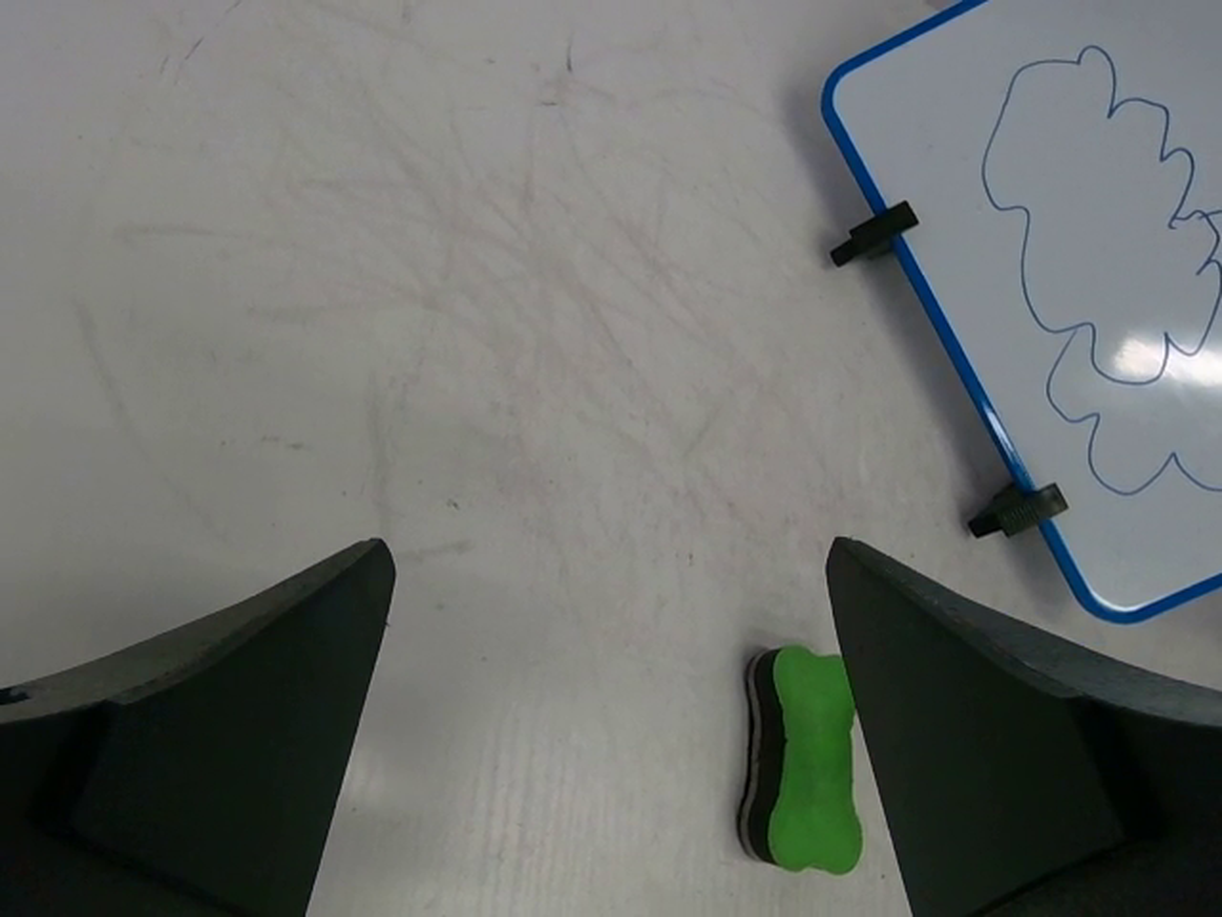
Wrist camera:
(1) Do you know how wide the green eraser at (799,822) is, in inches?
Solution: 1.4in
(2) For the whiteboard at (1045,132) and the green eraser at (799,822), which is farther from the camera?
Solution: Farther: the whiteboard
